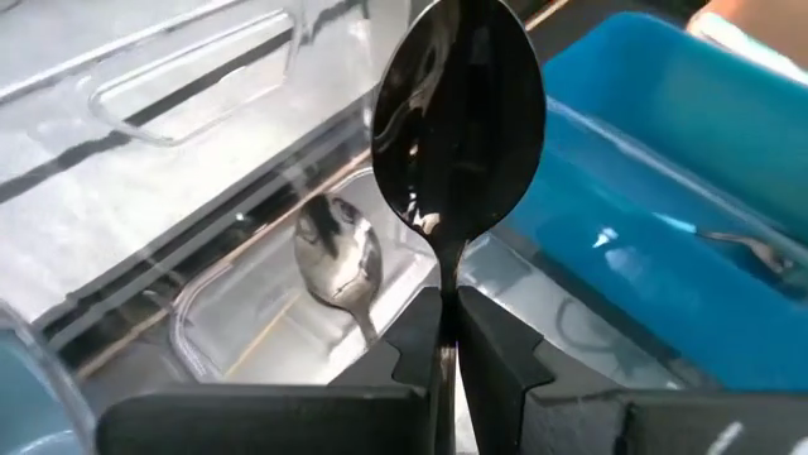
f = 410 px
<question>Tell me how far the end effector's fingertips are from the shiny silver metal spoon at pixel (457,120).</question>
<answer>4.7 centimetres.</answer>
